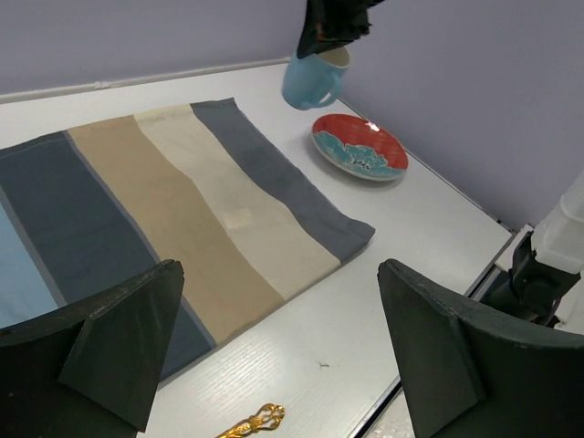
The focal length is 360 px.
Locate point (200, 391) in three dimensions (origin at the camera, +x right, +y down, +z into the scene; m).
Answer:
(-0.100, 0.176, 0.374)

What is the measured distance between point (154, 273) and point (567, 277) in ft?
1.702

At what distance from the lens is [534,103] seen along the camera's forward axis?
0.670 m

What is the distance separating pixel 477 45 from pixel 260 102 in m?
0.454

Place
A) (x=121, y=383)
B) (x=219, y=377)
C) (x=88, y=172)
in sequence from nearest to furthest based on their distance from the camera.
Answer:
1. (x=121, y=383)
2. (x=219, y=377)
3. (x=88, y=172)

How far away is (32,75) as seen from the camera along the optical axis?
23.72 inches

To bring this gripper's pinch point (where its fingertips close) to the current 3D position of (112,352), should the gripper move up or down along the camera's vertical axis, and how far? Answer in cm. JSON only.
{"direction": "down", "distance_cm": 1.8}

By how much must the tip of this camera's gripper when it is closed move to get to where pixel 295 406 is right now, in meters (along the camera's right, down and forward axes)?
(0.006, 0.186, 0.244)

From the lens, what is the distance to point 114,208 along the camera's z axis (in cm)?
47.9

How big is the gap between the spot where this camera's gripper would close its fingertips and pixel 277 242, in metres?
0.384

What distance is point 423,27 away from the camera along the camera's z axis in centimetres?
75.6

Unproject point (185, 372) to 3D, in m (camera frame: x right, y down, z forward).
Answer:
(-0.117, 0.160, 0.381)

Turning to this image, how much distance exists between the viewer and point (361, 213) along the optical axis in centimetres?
63.6

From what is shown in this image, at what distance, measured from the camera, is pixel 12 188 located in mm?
455

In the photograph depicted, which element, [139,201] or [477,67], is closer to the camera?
[139,201]

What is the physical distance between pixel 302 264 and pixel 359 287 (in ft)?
0.300

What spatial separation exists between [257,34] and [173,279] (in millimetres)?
876

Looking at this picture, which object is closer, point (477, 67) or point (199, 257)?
point (199, 257)

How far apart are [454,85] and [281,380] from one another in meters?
0.689

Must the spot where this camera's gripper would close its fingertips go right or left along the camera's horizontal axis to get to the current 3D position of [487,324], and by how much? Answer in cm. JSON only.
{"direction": "right", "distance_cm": 4.8}

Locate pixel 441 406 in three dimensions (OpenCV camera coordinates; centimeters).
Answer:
(3.7, 4.6, 8.9)

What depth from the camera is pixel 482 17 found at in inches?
26.63

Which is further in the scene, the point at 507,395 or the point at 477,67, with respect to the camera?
the point at 477,67

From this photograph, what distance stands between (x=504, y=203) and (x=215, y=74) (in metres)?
0.706

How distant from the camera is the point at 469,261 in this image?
2.086 feet

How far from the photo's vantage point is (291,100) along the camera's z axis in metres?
0.560

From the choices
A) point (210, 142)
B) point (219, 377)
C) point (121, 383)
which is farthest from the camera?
point (210, 142)
